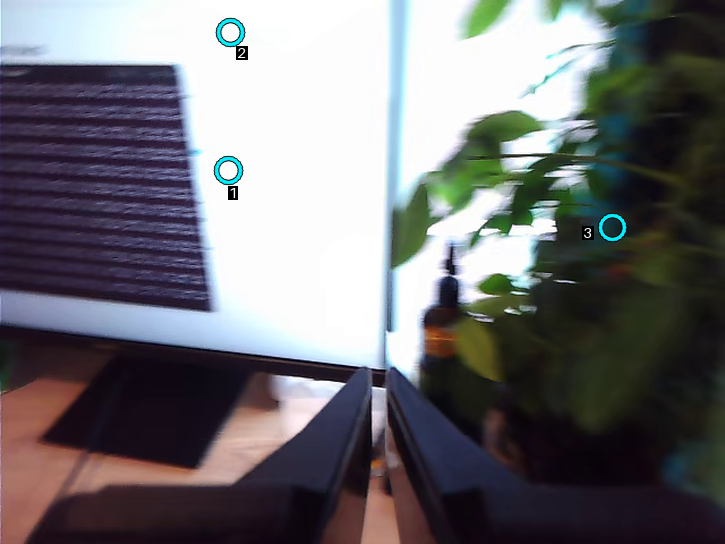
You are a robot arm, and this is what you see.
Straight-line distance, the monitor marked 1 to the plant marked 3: 11.4 in.
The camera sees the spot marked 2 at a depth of 14.1 in.
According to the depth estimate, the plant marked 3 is 14.8 in from the camera.
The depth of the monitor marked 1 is 15.8 in.
